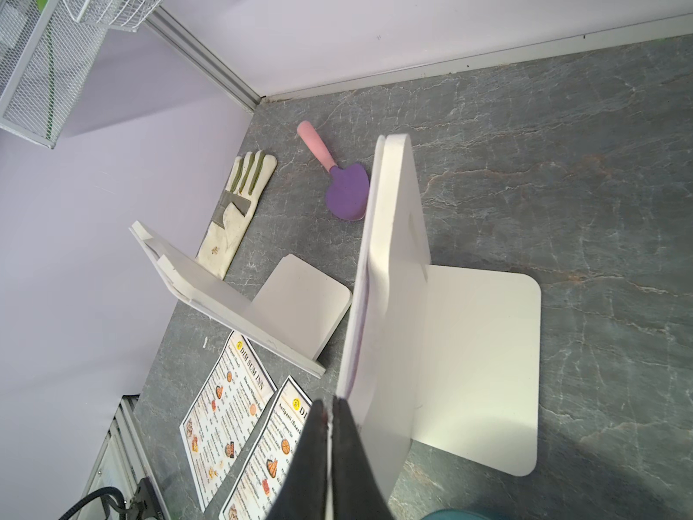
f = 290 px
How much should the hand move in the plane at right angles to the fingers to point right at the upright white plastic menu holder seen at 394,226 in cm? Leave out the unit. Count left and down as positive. (-2.8, -4.3)
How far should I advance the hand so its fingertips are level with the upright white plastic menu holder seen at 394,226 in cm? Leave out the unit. 5.2
